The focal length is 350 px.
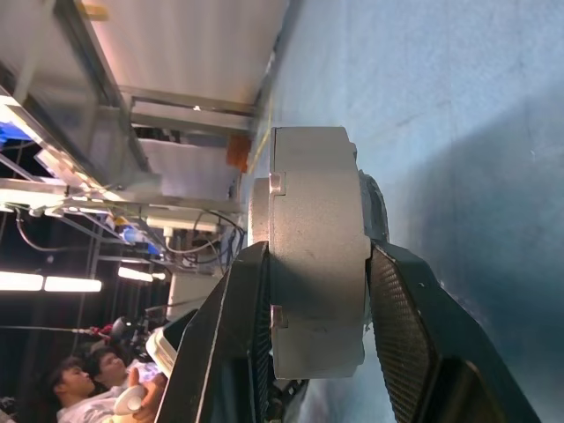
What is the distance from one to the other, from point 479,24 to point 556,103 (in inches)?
2.50

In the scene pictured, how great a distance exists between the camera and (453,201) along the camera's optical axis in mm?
151

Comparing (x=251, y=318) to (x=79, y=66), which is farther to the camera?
(x=79, y=66)

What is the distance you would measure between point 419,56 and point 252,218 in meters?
0.155

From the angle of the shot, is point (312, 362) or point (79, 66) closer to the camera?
point (312, 362)

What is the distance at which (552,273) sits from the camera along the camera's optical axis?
102 mm

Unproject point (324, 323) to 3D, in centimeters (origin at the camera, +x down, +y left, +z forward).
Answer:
(3.0, -1.2, 9.3)

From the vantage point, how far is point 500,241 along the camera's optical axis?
0.403ft

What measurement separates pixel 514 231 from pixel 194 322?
0.110m

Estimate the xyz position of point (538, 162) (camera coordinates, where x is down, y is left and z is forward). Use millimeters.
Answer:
(-16, -85, 112)

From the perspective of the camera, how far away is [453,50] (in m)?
0.168

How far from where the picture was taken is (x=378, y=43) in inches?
9.92

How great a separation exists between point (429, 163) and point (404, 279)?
119 millimetres

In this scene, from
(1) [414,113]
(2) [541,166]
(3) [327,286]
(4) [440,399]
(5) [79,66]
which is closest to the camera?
(4) [440,399]

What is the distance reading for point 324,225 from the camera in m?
0.091

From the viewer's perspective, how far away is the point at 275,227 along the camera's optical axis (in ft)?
0.305

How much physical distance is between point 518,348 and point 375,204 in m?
0.066

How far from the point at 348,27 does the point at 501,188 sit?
255 mm

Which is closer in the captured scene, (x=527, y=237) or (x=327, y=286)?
(x=327, y=286)

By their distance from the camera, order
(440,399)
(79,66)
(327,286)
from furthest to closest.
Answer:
(79,66) > (327,286) > (440,399)

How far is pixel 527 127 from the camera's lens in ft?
0.390

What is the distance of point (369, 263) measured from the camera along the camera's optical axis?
0.089 metres

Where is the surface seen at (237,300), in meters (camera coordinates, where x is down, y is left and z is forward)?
(0.018, 0.008, 0.071)
